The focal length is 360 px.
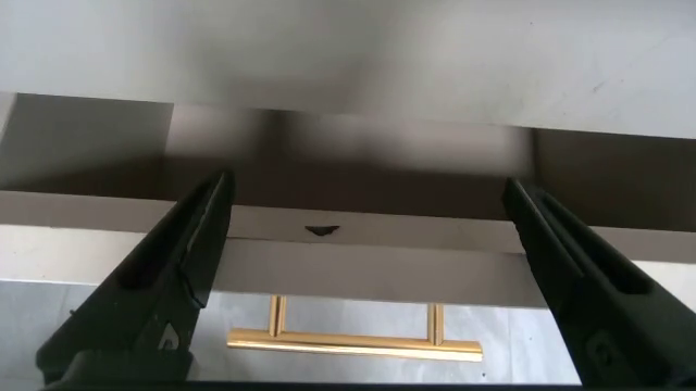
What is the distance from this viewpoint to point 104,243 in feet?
0.383

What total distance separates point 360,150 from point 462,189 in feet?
0.290

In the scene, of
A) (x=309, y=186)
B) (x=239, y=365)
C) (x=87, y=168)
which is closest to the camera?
(x=87, y=168)

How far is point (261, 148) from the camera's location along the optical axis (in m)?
0.288

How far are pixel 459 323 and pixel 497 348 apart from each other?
7.0cm

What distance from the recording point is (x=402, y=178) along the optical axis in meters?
0.286

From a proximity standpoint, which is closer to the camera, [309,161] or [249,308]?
[309,161]

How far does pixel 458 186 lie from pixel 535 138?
8.1 cm

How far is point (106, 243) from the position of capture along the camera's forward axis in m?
0.117

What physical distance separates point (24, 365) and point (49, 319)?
72mm

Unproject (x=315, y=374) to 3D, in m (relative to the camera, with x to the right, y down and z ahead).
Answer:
(-0.050, 0.290, 0.567)

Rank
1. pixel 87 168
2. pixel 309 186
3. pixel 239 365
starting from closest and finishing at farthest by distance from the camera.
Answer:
pixel 87 168 < pixel 309 186 < pixel 239 365

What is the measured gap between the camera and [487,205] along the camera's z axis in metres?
0.284

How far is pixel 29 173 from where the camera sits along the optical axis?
0.172m

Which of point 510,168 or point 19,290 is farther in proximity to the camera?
point 19,290

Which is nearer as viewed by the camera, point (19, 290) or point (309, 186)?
point (309, 186)

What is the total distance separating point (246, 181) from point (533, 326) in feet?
1.761

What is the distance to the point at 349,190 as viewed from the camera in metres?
0.283

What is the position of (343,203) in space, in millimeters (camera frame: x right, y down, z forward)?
(-3, 8, 281)

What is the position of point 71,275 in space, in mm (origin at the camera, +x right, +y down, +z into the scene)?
(-90, 27, 114)

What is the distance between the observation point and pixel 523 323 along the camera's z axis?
0.580 m

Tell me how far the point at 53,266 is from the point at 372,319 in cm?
51.5

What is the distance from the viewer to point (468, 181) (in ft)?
0.944
